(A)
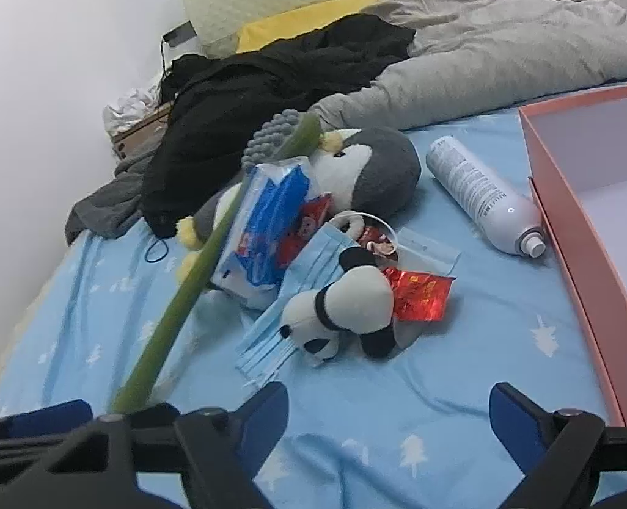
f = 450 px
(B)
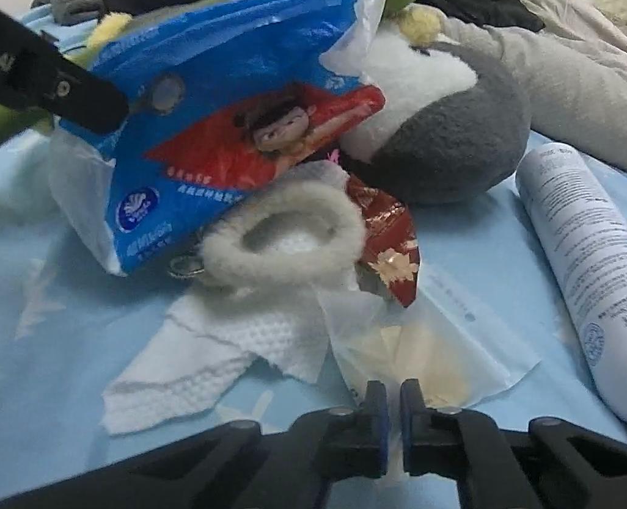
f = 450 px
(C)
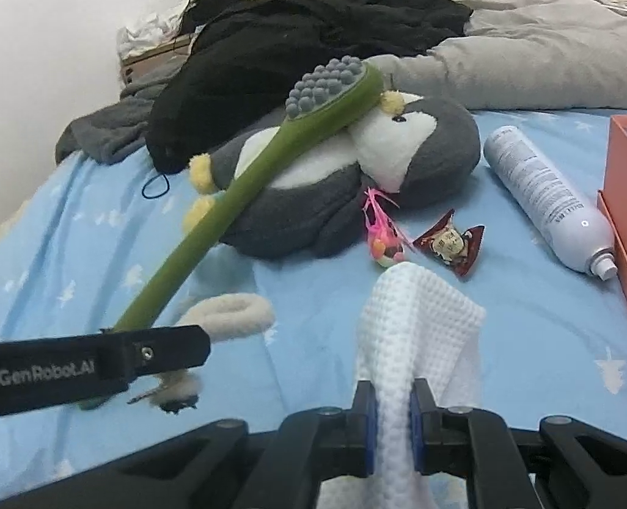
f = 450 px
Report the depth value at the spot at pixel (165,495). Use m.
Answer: 0.060 m.
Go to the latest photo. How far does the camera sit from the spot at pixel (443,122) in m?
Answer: 0.437 m.
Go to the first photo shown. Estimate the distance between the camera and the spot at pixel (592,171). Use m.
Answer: 0.428 m.
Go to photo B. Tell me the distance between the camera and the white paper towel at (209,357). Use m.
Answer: 0.174 m.
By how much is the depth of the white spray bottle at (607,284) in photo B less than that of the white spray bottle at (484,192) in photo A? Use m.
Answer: 0.242 m.
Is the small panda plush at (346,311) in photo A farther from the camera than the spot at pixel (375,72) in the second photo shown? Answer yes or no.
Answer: Yes.
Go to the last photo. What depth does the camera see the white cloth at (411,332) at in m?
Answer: 0.144 m.
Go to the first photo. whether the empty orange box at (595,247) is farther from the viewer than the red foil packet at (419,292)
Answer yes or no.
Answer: No.
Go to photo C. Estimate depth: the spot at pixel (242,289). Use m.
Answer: 0.441 m.
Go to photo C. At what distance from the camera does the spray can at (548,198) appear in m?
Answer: 0.376 m.
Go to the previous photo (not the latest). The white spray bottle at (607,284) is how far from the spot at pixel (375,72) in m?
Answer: 0.167 m.
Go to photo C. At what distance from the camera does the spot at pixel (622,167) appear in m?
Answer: 0.322 m.
